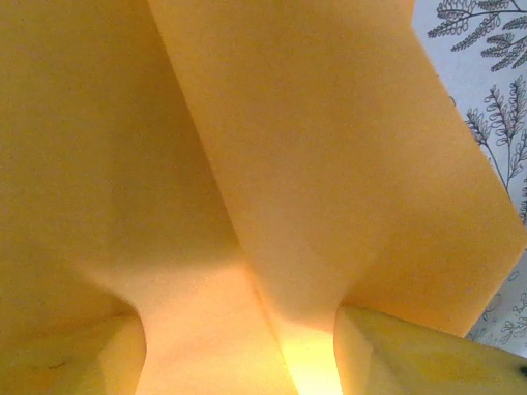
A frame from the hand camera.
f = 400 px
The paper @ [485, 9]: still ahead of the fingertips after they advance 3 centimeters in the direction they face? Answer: yes
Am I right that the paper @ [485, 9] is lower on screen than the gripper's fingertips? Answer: no
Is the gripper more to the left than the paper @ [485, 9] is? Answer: yes
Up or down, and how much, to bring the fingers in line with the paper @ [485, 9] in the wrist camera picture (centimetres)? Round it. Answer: up by 7 centimeters
